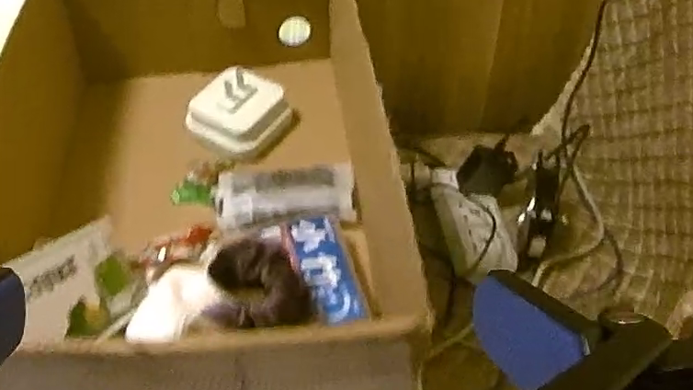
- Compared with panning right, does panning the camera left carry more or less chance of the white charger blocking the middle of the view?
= more
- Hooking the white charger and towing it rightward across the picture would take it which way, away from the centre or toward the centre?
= toward the centre
